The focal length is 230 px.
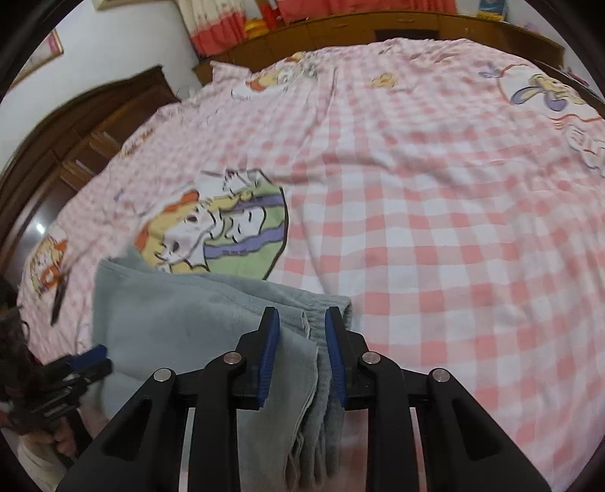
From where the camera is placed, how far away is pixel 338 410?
108 millimetres

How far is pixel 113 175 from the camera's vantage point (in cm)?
57.8

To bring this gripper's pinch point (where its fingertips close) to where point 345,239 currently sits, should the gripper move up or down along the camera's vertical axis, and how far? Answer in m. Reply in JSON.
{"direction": "up", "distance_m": 0.049}

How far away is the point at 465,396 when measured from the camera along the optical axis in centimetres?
5.2

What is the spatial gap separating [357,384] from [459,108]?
381 millimetres

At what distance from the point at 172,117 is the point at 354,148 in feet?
2.752

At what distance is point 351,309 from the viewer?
151 mm

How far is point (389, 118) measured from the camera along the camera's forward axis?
0.260m

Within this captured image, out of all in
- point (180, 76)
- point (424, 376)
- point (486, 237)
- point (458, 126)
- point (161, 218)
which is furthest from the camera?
point (180, 76)

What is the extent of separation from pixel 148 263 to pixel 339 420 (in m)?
0.258

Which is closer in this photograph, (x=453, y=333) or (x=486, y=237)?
(x=453, y=333)

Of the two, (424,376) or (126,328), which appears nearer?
(424,376)

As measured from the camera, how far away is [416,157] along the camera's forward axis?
20.6 cm

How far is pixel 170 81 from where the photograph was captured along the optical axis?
52.34 inches

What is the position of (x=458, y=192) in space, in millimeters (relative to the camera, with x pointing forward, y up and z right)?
(172, 56, 140)

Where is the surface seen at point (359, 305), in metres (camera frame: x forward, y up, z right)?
(0.151, -0.035, 0.038)

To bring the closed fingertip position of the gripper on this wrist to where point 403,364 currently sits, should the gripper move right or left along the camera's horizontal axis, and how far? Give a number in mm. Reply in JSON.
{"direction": "right", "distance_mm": 59}

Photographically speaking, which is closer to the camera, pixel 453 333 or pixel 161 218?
pixel 453 333

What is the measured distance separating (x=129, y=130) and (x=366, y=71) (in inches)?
54.13

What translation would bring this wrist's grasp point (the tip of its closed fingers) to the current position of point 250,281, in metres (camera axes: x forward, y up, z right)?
(0.036, 0.017, -0.039)

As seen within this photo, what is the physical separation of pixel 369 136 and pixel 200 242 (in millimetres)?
231

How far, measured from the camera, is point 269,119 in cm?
36.9

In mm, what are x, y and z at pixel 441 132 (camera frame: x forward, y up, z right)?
(216, 147, 168)

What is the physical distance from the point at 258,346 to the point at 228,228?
174 millimetres

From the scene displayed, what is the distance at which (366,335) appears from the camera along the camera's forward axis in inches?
5.42

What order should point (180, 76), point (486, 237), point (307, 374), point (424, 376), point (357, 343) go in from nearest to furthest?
point (424, 376)
point (357, 343)
point (307, 374)
point (486, 237)
point (180, 76)

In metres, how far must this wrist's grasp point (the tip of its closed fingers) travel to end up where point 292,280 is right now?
0.058
